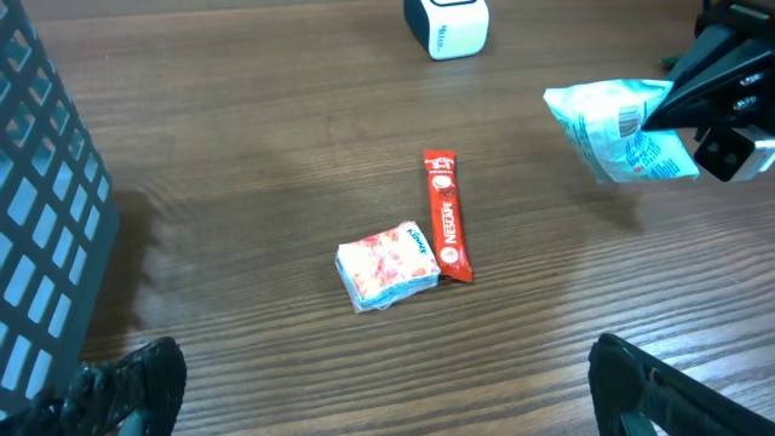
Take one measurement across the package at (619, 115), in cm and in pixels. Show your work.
Physical size: about 8.2 cm
Endpoints: (617, 79), (624, 182)
Apparent size = sqrt((624 - 617)^2 + (182 - 79)^2) = 103 px
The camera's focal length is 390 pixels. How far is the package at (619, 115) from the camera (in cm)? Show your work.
Depth = focal length * physical size / apparent size = 390 * 8.2 / 103 = 31.0 cm
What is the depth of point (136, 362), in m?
0.077
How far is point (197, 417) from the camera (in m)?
0.258
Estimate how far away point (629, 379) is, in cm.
7.8
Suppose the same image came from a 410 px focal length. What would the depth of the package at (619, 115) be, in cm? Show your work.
Depth = focal length * physical size / apparent size = 410 * 8.2 / 103 = 32.6 cm
